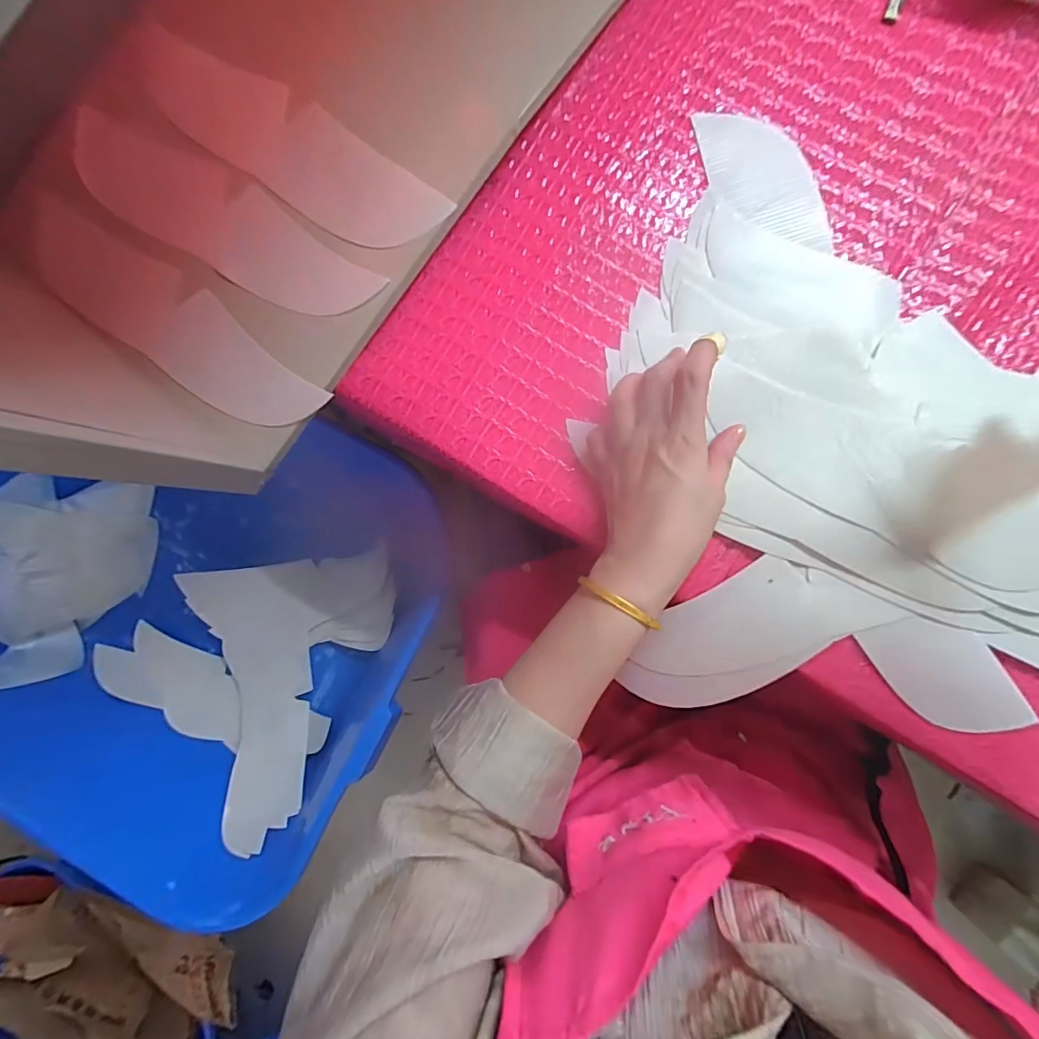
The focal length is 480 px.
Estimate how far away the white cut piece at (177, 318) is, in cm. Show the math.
Opposite edges: (32, 215), (314, 414)
Real span ≈ 24.1 cm
Span in the image = √((314 − 32)² + (414 − 215)²) = 345 px
Depth = focal length × real span ÷ span in the image = 480 × 24.1 ÷ 345 = 33.5 cm
